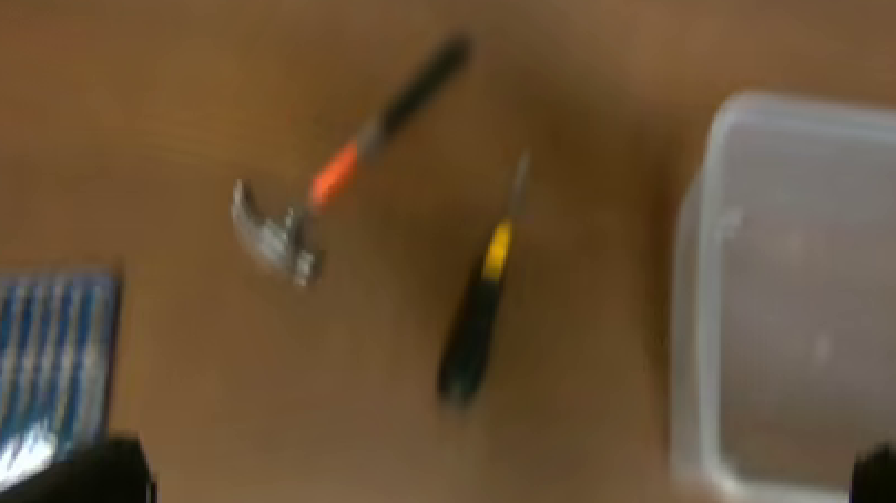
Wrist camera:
Query: What lateral direction should the gripper take to approach the hammer near (273, 235)?
Result: left
Query: Which direction in the image, down or up, should the hammer near (273, 235) be moved toward the screwdriver near (471, 331)?
Result: down
Query: The hammer near (273, 235) stays put; if you carried the screwdriver near (471, 331) there, would you move it right or left across the image?
Result: left
Query: Does a forward translation of 20 cm carry the gripper's fingertips past the point level with the screwdriver near (471, 331)? Reply YES or NO.
Result: NO
